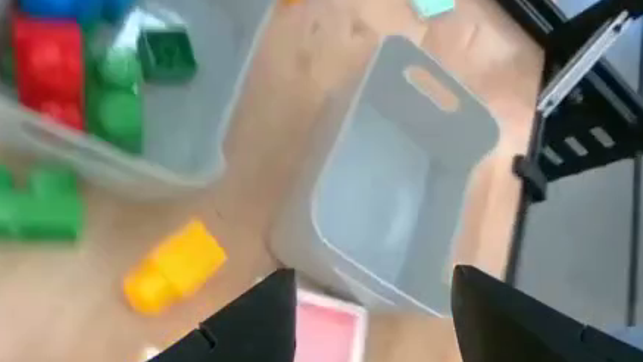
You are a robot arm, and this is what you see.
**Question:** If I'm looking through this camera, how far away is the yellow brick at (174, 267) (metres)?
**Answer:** 0.280 metres

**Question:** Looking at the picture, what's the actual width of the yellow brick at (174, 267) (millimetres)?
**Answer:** 36 millimetres

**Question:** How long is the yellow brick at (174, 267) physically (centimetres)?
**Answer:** 6.2 centimetres

